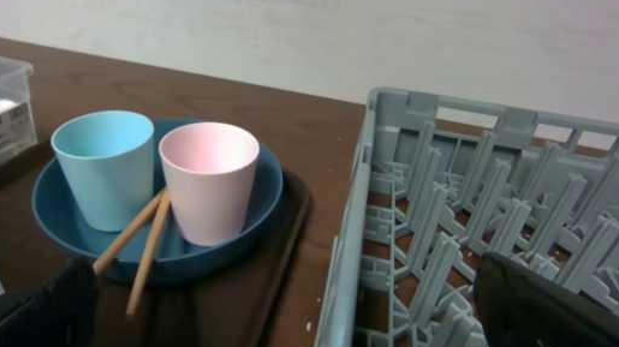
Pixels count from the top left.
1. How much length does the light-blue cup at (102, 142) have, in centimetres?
10
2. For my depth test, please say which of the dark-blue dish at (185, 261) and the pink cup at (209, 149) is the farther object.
pink cup
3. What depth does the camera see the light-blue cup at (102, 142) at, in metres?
0.33
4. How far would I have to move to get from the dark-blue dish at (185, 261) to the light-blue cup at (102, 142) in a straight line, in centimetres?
14
